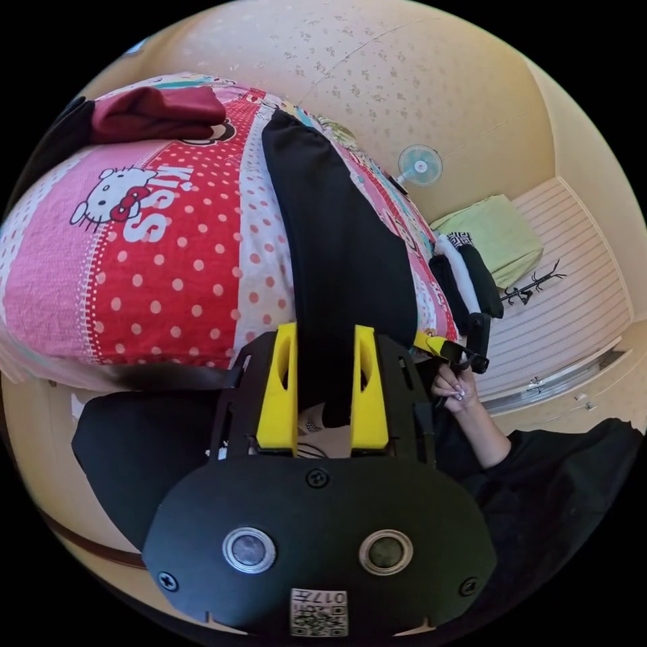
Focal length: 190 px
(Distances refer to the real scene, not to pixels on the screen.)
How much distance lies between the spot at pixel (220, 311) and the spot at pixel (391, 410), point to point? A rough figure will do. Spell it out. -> thirteen centimetres
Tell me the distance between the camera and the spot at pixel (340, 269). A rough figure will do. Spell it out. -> twenty-two centimetres
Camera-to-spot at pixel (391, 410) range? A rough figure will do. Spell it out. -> seven centimetres
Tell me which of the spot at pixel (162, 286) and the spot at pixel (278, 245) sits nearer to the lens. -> the spot at pixel (162, 286)
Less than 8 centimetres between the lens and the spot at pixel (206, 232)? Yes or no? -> no
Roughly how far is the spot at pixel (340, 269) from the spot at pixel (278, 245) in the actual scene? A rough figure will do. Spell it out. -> eight centimetres
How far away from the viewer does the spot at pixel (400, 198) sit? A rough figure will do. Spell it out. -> one hundred ten centimetres
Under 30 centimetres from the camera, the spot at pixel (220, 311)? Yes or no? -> yes
